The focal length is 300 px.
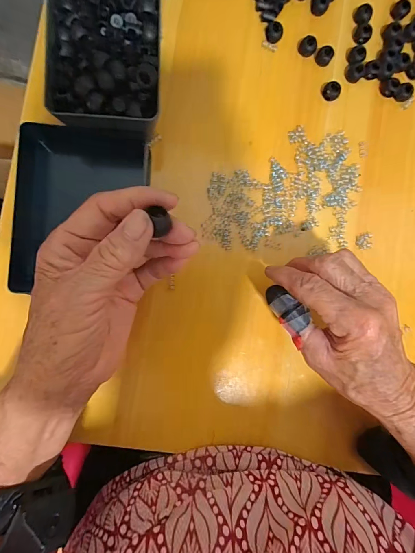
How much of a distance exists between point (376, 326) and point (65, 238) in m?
0.20

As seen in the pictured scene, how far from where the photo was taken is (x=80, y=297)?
0.15m

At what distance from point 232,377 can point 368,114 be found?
1.025ft

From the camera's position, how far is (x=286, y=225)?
305mm

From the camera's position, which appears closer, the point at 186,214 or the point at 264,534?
the point at 264,534

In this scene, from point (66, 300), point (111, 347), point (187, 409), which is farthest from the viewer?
point (187, 409)

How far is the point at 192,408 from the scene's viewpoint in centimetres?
29.2

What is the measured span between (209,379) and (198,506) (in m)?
0.10

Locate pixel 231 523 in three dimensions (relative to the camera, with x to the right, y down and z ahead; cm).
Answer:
(1.7, 18.2, 22.0)

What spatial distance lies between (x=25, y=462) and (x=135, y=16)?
1.136 ft

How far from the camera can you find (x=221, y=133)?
30.3 centimetres

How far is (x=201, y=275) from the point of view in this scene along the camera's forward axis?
0.29 m

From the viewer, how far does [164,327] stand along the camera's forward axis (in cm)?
28.9

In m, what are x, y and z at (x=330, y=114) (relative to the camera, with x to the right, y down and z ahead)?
(0.130, -0.171, 0.316)

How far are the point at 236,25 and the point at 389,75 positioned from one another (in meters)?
0.17

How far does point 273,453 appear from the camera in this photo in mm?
285

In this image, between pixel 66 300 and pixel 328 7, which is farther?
pixel 328 7

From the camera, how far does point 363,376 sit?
207mm

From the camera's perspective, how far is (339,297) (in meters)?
0.20

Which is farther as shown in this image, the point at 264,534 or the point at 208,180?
the point at 208,180

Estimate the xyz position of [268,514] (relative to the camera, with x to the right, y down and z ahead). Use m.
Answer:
(0.047, 0.183, 0.230)

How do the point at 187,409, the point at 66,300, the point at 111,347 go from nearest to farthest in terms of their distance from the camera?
the point at 66,300
the point at 111,347
the point at 187,409

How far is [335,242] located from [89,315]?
0.25 metres
